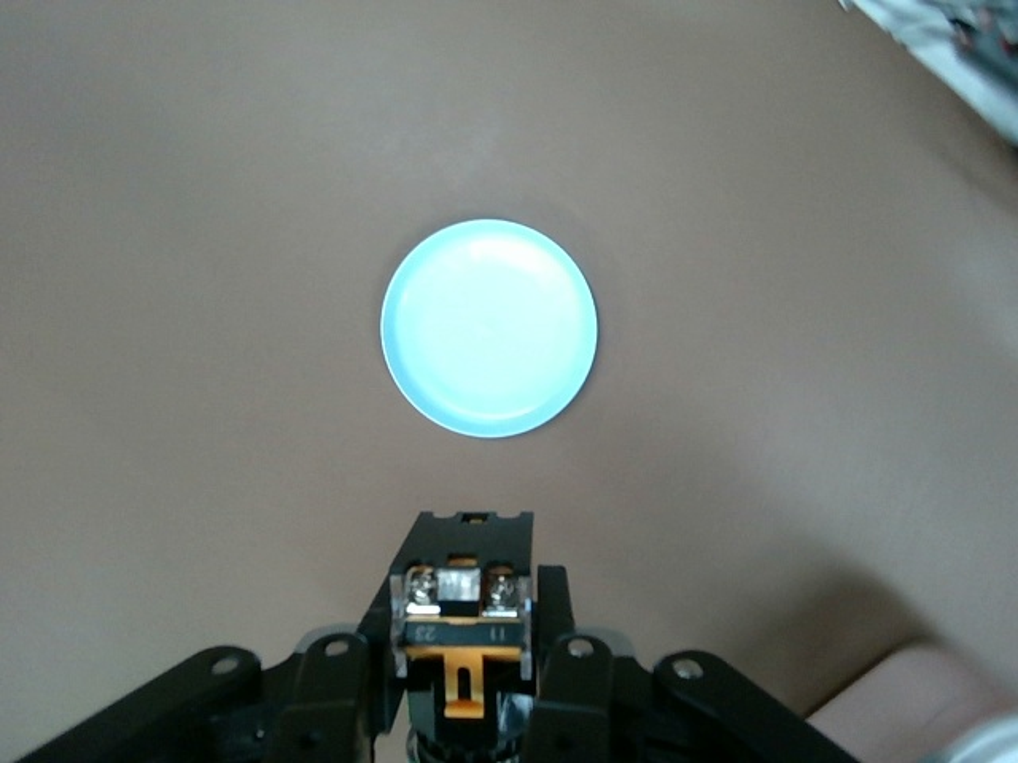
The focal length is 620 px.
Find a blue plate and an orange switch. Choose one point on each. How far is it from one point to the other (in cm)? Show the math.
Blue plate: pixel (489, 328), depth ≈ 54.2 cm
Orange switch: pixel (462, 635), depth ≈ 11.8 cm
Difference across the image ≈ 10.1 cm
Depth difference = 54.2 - 11.8 = 42.4 cm
Distance = √(difference across the image² + depth difference²) = √(10.1² + 42.4²) = 43.6 cm
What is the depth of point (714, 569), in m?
0.560
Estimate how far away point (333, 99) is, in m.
0.531
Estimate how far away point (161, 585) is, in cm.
60.7
